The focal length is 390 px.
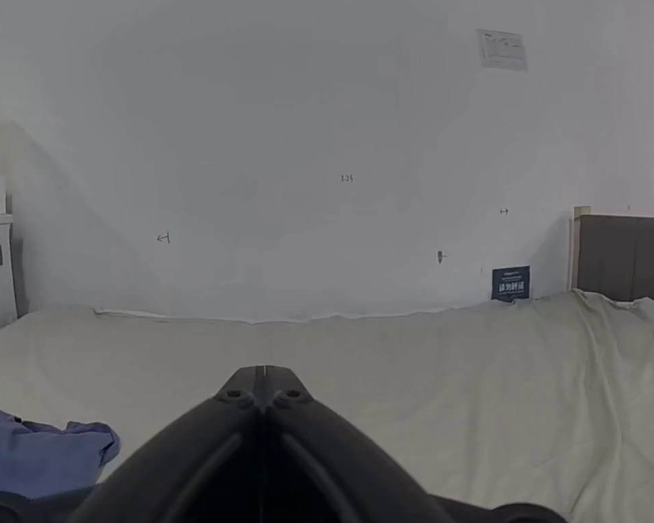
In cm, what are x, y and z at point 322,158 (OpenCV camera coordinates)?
(-1.1, -34.6, 127.5)

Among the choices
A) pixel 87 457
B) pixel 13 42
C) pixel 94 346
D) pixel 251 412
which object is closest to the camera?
pixel 251 412

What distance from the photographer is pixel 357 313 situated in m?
1.354

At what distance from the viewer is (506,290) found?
1.411 meters

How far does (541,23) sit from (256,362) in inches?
67.07

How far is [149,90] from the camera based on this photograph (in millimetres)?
1173

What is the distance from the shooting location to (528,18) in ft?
4.219

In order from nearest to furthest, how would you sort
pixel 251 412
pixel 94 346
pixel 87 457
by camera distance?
pixel 251 412 → pixel 87 457 → pixel 94 346

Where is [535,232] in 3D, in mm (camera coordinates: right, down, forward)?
(827, -89, 1398)

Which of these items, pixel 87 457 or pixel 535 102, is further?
pixel 535 102

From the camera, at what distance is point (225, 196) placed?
1.256m

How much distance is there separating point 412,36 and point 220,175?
87.9 cm

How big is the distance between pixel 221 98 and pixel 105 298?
845 mm

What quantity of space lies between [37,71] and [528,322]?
1.981 metres

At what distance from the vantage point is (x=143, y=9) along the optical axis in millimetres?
1117

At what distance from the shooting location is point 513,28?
1.284m

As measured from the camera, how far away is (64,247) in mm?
1215

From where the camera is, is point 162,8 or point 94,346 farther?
point 162,8

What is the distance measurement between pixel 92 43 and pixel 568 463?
1.800 meters

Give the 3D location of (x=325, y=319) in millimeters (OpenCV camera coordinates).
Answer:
(-3, 182, 1196)

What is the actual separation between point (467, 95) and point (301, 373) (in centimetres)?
113.8

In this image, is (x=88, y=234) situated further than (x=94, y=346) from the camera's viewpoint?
Yes

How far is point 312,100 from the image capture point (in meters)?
1.244
